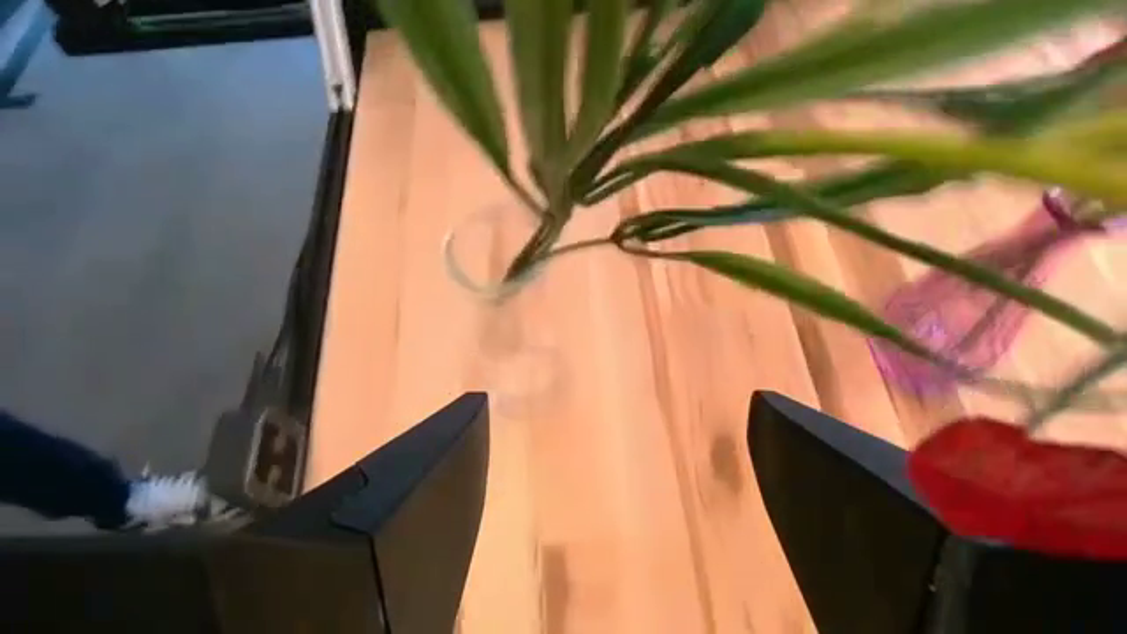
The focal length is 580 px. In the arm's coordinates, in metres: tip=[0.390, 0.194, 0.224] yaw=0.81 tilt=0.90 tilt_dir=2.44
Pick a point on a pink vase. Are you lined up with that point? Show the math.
Pink vase: pixel (953, 314)
Going straight down, the gripper lands at: (618, 574)
Error right in the image ≈ 0.189 m
Error up in the image ≈ 0.123 m
Image right, in the arm's axes = (cos(yaw), sin(yaw)) = (cos(0.81), sin(0.81)) = (0.689, 0.724)
Image up, in the arm's axes = (-sin(yaw), cos(yaw)) = (-0.724, 0.689)
Move = error right × image right + error up × image up = 0.189 × (0.689, 0.724) + 0.123 × (-0.724, 0.689) = (0.041, 0.222) m
New position = tip + move = (0.390, 0.194) + (0.041, 0.222) = (0.431, 0.416) m
Distance to move = √(0.041² + 0.222²) = 0.226 m
Lined up (within 0.02 m)? 0.226 ≥ 0.02, so no
